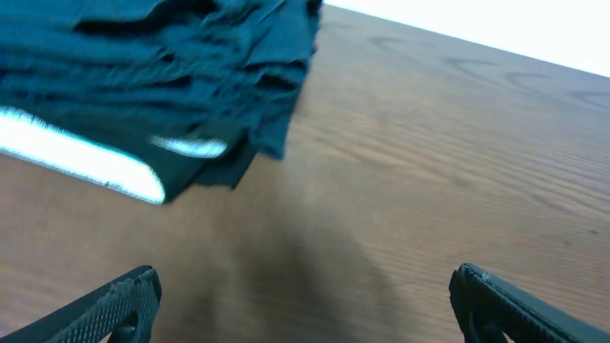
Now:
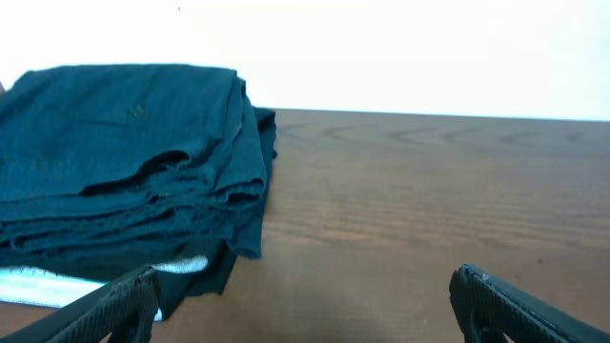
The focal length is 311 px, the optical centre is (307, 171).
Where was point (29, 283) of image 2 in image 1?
[13, 130]
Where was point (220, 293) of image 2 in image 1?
[233, 188]
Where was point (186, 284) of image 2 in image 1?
[195, 170]
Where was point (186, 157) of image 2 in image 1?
[216, 9]
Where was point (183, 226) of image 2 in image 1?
[201, 100]
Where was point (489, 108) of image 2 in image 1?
[568, 54]
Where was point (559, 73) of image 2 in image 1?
out of view
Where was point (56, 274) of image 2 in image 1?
[46, 125]
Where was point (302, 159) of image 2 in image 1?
[343, 63]
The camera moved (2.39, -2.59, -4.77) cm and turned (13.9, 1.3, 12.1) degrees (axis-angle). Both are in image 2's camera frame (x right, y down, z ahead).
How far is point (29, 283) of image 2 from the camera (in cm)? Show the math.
Match in image 1: (13, 130)
Lens distortion: small
Corrected for the turn = (13, 130) rotated by (-13.9, -1.3, -12.1) degrees = (-1, 272)
Shift in x = -1 - 29 = -30 px
Pixels from centre = -1 - 307 = -308 px
Depth = (focal length · move right - pixels from centre · move ahead) / shift = (311 · 2.39 - (-308) · (-4.77)) / (-30) = (743.29 - 1469.16) / (-30) = -725.87 / (-30) = 24.2 cm
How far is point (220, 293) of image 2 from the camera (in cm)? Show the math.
Match in image 1: (233, 188)
Lens distortion: small
Corrected for the turn = (233, 188) rotated by (-13.9, -1.3, -12.1) degrees = (235, 283)
Shift in x = 235 - 220 = 15 px
Pixels from centre = 235 - 307 = -72 px
Depth = (focal length · move right - pixels from centre · move ahead) / shift = (311 · 2.39 - (-72) · (-4.77)) / 15 = (743.29 - 343.44) / 15 = 399.85 / 15 = 26.7 cm
